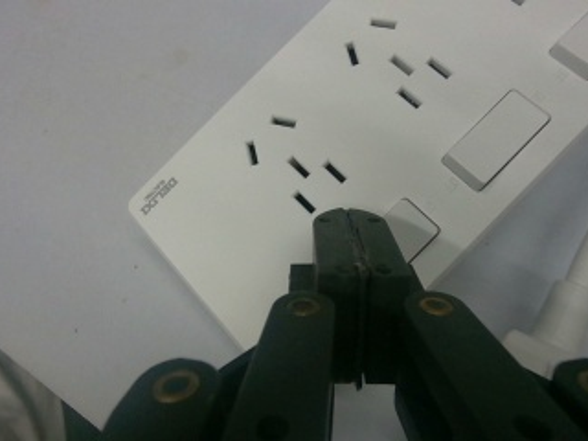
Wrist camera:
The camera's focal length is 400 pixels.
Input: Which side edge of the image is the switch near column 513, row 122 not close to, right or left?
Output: left
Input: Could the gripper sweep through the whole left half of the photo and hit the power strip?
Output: no
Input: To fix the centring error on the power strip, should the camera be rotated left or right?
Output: right
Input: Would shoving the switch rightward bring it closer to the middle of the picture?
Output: no
